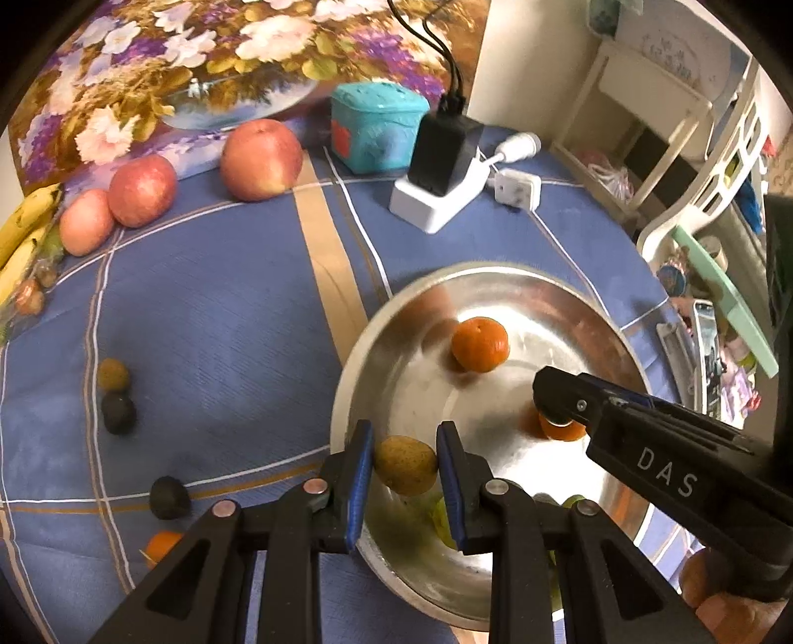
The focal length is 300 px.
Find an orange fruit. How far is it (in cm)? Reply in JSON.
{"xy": [480, 341], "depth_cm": 17.3}
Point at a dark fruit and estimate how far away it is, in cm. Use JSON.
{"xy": [169, 499], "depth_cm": 11.2}
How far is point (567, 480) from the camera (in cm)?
17.3
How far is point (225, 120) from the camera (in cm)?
20.8
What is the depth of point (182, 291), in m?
0.178
